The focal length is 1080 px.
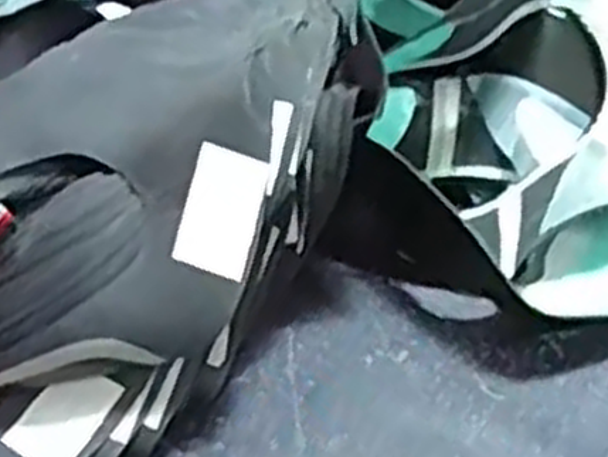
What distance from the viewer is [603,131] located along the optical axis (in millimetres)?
539

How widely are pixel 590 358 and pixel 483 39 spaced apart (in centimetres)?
18.5

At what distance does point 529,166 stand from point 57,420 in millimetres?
275

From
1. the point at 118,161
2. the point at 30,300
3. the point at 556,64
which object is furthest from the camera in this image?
the point at 556,64

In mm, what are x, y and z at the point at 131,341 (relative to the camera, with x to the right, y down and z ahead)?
(-74, 48, 461)

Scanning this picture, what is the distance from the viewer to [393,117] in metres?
0.628

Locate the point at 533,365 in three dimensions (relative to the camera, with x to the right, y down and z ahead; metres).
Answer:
(0.106, 0.063, 0.506)

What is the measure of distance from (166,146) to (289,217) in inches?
2.72

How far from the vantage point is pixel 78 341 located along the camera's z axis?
445mm

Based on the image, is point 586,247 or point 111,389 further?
point 586,247

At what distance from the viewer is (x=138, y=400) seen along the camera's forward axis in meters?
0.469

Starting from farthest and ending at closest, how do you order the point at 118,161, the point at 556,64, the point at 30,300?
1. the point at 556,64
2. the point at 118,161
3. the point at 30,300

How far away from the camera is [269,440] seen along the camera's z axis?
47.6 centimetres

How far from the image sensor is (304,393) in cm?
49.8

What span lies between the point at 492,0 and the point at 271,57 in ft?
0.447

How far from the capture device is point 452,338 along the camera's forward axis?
20.70 inches

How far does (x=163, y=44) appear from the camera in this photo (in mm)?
549

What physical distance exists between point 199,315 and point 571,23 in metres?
0.261

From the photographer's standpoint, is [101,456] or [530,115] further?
[530,115]

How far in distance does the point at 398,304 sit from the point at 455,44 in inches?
5.61

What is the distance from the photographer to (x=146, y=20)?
574 mm

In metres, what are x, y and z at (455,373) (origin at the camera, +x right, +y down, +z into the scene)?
(0.070, 0.067, 0.505)
